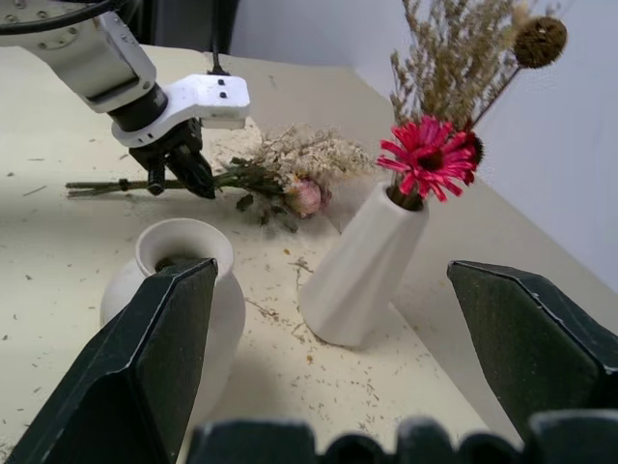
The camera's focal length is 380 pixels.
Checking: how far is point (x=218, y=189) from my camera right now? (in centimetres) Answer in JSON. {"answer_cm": 45.2}
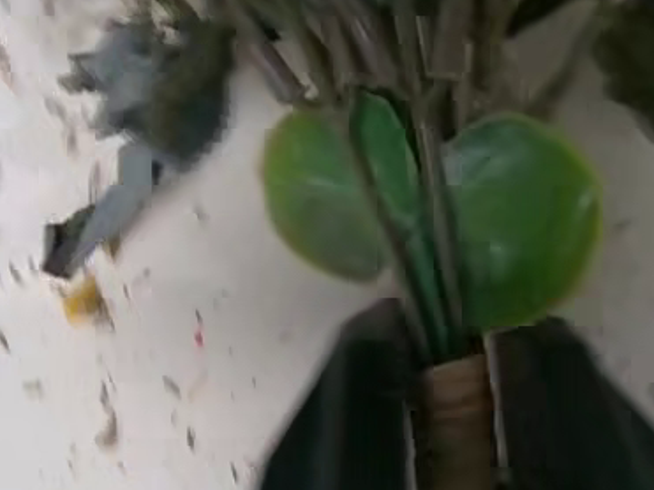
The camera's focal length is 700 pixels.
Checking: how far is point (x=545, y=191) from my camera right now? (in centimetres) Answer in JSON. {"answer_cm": 8.9}
